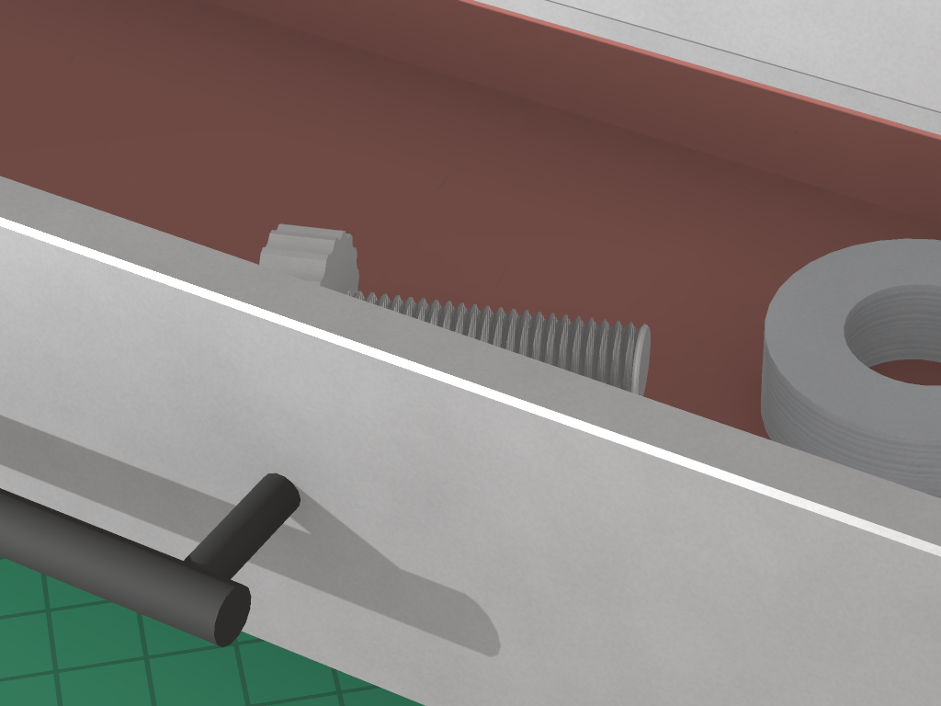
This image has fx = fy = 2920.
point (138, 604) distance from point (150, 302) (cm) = 5.1
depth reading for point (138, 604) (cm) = 48.3
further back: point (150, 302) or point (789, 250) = point (789, 250)
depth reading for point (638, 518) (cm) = 46.2
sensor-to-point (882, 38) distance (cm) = 49.5
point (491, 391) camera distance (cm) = 46.5
